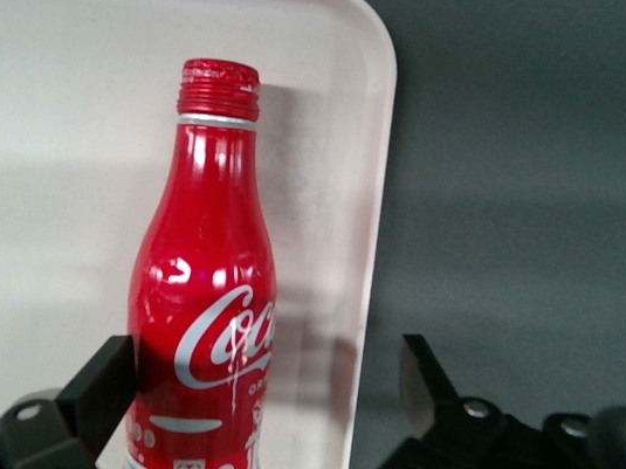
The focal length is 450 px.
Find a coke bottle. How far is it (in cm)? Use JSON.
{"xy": [200, 323], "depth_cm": 13.6}
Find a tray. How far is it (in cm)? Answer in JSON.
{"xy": [47, 59], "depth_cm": 19.0}
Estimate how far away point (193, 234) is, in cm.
14.0
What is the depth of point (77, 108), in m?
0.191
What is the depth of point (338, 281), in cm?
19.5
